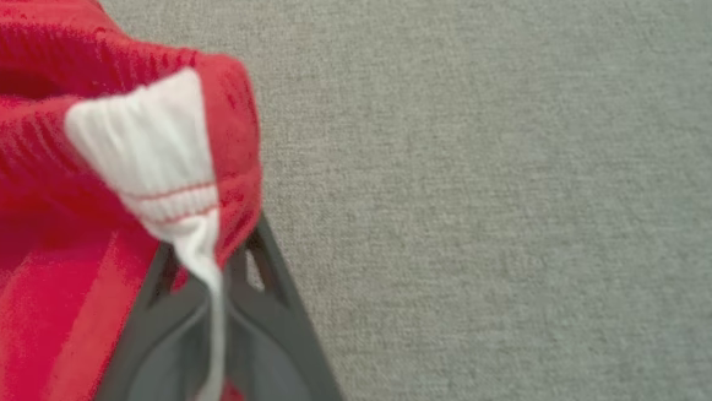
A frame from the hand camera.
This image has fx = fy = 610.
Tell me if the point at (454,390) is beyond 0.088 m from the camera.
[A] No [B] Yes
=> B
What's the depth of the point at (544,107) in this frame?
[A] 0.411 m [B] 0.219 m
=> B
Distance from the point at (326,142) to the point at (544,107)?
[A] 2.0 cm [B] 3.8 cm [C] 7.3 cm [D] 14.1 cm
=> C
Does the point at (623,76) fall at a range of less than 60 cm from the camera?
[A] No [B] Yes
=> B
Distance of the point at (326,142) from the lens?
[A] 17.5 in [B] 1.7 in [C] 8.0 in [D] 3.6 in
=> C
